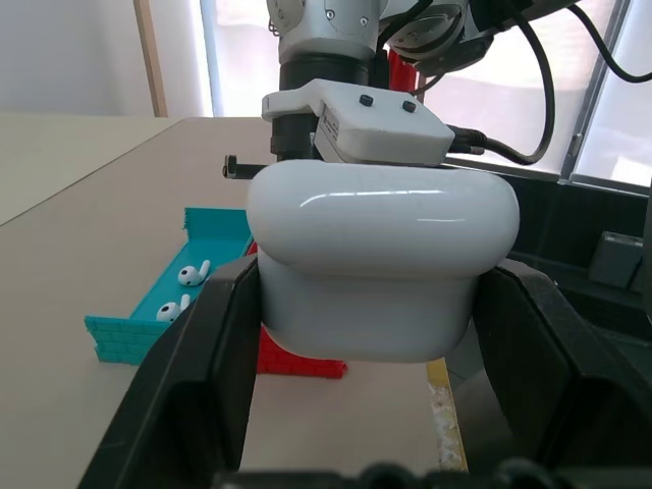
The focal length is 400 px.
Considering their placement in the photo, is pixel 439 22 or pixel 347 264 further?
pixel 439 22

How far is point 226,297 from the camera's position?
76mm

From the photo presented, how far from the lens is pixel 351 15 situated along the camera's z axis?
199 millimetres

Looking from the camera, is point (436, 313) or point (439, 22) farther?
point (439, 22)

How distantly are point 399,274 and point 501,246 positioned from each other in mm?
20

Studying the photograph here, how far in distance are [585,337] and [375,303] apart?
0.040 metres

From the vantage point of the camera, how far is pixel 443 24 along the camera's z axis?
248 millimetres

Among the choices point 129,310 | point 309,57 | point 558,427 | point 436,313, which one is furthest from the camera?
point 129,310

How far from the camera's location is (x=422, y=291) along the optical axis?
87 mm

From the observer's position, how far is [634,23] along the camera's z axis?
3.577ft

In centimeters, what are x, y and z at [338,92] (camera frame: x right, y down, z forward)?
(0.5, -5.6, 14.5)

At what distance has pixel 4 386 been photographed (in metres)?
0.223

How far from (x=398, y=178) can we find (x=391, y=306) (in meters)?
0.028

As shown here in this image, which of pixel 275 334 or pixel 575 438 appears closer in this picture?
pixel 575 438

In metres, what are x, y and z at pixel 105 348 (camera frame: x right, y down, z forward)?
(-0.125, 0.059, 0.224)

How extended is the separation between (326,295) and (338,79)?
0.149 metres

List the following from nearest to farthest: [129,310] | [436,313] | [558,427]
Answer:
1. [558,427]
2. [436,313]
3. [129,310]

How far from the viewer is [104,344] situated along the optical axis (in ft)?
0.726

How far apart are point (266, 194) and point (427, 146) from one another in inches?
2.75

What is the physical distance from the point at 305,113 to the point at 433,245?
4.96 inches

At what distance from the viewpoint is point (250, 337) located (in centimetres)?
8.4

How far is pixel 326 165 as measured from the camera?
3.15 inches

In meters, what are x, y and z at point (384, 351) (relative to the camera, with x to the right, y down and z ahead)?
(0.014, 0.025, 0.093)
